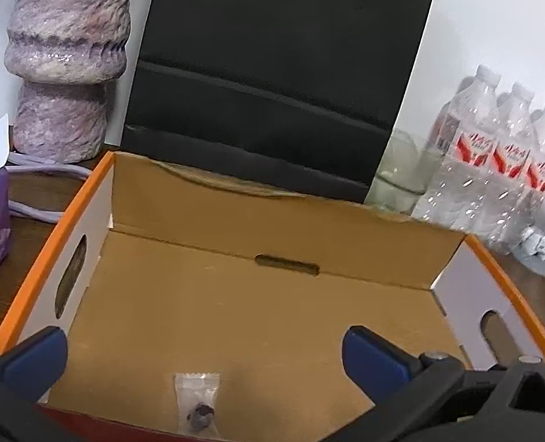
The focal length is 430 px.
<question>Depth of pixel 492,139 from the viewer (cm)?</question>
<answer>48.7 centimetres</answer>
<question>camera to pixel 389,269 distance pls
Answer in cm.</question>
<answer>39.3 centimetres</answer>
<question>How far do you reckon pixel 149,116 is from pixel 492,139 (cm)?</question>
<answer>40.7 centimetres</answer>
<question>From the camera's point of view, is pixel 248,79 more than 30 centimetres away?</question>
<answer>yes</answer>
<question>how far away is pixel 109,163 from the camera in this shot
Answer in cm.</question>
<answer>29.9 centimetres</answer>
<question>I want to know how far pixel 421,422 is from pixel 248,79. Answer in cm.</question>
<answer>35.9 centimetres</answer>
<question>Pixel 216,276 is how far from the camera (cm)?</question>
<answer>33.5 centimetres</answer>
